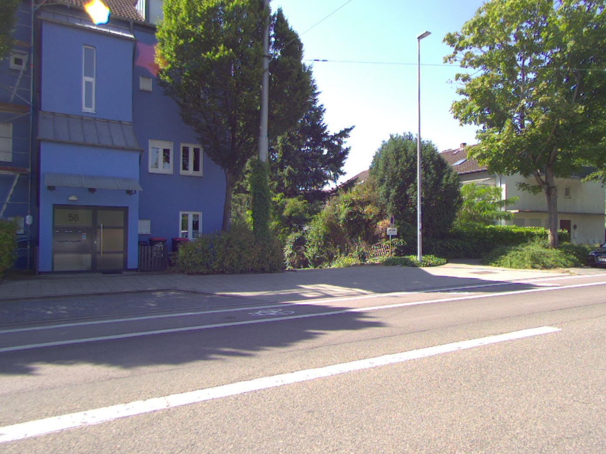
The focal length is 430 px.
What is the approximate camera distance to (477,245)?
25.1 m

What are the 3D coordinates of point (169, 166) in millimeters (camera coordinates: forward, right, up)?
(17194, -5434, 2352)

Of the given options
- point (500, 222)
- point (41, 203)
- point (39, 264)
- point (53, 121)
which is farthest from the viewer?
point (500, 222)

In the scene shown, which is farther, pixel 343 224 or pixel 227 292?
pixel 343 224

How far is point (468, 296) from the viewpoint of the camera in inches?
391

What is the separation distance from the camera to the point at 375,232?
24425mm

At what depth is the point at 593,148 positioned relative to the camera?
69.4 ft

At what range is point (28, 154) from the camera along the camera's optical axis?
14.5 meters

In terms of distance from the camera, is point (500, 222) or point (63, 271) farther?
point (500, 222)

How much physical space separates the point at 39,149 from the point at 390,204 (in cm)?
1575

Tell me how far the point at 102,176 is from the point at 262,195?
528 centimetres

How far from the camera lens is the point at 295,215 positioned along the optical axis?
1268 inches

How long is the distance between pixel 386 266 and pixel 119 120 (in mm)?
11643

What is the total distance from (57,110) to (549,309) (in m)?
15.1

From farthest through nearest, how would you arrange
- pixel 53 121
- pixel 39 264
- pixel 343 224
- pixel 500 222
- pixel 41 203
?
pixel 500 222 > pixel 343 224 > pixel 41 203 > pixel 53 121 > pixel 39 264

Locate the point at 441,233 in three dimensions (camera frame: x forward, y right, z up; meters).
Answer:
(24.41, 7.78, -0.37)

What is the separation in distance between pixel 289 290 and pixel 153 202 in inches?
321

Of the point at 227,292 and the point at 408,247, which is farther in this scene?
the point at 408,247

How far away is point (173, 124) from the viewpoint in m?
17.2

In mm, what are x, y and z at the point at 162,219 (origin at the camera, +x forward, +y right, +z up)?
(16995, -5658, 303)

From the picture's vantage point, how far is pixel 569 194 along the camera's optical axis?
37.6m

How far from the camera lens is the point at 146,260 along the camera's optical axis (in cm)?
1427

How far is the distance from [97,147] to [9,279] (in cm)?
461
